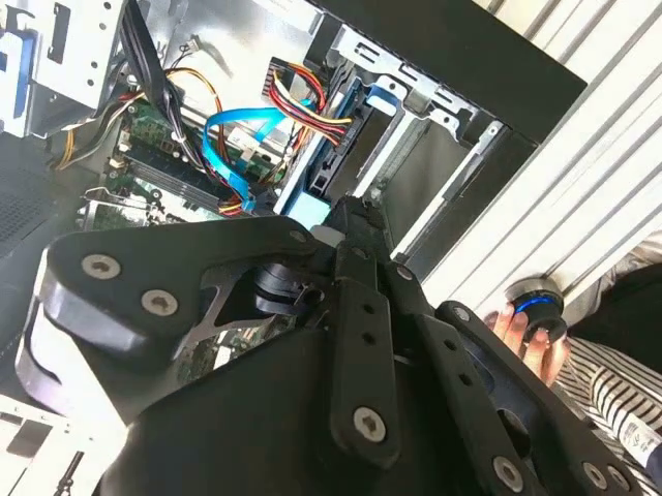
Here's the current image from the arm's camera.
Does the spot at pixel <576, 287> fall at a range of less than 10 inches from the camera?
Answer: nope
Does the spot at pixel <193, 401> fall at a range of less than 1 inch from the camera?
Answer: nope
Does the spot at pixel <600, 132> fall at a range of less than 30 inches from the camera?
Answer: yep
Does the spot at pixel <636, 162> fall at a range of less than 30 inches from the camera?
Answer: yep
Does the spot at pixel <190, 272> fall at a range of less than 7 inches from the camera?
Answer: yep
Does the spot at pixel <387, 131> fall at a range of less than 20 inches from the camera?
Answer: yep
